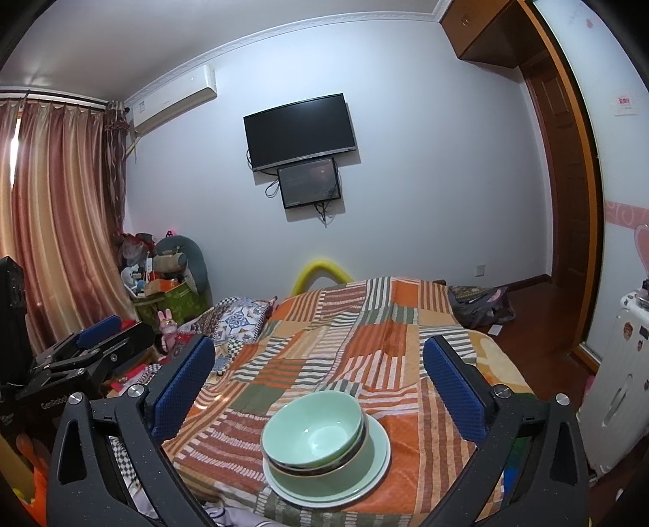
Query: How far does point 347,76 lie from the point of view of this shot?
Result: I'd say 1.44 m.
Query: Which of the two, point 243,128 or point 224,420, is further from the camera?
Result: That's point 243,128.
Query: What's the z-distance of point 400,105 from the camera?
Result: Estimated at 1.47 m.
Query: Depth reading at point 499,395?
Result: Close to 0.07 m.
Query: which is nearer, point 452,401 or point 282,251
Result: The nearer one is point 452,401.
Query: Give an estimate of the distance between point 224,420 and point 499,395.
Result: Estimated: 0.54 m.
